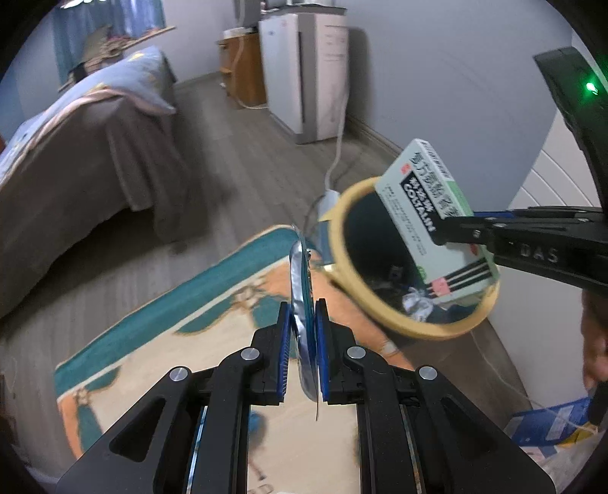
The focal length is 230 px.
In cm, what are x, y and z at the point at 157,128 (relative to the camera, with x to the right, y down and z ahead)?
(-43.4, -36.2, 52.1)

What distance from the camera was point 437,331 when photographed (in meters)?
0.20

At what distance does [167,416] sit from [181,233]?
0.70 meters

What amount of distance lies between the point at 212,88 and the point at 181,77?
87.3 cm

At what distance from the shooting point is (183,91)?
1.86m

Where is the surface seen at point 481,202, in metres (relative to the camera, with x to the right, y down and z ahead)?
(0.516, -0.140, 0.527)

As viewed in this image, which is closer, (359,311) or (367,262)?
(359,311)

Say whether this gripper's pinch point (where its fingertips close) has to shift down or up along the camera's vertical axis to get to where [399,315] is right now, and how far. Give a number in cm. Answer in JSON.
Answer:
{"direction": "down", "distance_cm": 3.1}

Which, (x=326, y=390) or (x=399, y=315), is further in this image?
(x=399, y=315)

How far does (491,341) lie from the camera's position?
41.6cm

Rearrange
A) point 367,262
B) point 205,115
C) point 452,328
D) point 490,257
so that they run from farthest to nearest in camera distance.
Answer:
point 205,115
point 367,262
point 452,328
point 490,257

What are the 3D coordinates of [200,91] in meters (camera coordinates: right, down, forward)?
(-1.021, -1.577, 1.741)

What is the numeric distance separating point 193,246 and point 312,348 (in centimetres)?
61.4

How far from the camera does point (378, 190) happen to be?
0.21 meters

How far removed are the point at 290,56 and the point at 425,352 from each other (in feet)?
3.19

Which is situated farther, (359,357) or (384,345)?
(384,345)

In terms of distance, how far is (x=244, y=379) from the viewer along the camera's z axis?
6.2 cm

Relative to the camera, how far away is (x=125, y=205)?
0.51 m

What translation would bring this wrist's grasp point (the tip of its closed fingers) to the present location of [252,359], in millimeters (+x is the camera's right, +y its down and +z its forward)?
(-17, 1, -60)

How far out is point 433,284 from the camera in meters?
0.18

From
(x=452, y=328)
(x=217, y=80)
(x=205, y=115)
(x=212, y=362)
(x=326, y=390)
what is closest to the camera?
(x=326, y=390)

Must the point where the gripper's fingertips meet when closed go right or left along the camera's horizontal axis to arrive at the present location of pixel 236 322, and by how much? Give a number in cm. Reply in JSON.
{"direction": "left", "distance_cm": 7.7}

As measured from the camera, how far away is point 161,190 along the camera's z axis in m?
0.55

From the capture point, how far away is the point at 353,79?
30.45 inches

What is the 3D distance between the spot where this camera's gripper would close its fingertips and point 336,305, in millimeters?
135

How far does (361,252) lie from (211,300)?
0.947ft

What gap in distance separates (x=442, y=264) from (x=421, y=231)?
0.03 m
